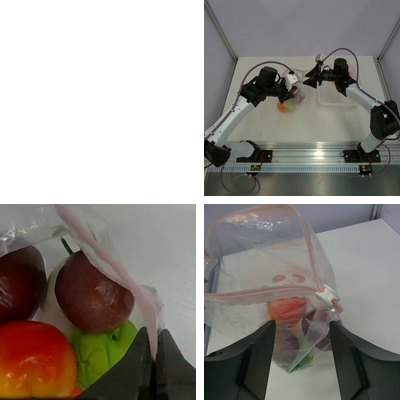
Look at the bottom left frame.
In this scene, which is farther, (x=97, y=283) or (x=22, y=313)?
(x=22, y=313)

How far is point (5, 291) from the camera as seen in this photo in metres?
0.306

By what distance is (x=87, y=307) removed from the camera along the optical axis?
29.0 centimetres

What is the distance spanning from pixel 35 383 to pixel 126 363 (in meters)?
0.187

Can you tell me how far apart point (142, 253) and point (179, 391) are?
1.084 feet

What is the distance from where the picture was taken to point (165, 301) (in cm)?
39.4

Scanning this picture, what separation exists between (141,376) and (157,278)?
0.310 meters

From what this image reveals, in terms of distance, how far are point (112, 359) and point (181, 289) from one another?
0.434ft

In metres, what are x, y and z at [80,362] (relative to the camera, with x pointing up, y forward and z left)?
(-0.050, 0.313, 0.013)

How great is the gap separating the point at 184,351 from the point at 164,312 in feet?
0.153

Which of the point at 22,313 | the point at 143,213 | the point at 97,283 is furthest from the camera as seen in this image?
the point at 143,213

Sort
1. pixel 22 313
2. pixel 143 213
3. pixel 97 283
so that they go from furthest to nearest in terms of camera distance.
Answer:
pixel 143 213
pixel 22 313
pixel 97 283

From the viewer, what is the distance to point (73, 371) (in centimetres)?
30.2

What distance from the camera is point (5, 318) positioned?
310 mm

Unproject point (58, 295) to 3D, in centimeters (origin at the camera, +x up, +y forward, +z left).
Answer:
(0.6, 30.3, 3.1)

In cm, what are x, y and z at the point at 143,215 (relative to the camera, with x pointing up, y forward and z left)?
(9.7, 40.4, -5.1)

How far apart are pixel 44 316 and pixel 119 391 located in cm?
25.2

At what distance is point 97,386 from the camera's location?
9.0 centimetres

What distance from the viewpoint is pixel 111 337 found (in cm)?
31.1

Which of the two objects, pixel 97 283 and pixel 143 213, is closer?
pixel 97 283

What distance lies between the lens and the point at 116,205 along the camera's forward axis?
1.348 ft

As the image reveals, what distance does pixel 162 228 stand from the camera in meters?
0.399
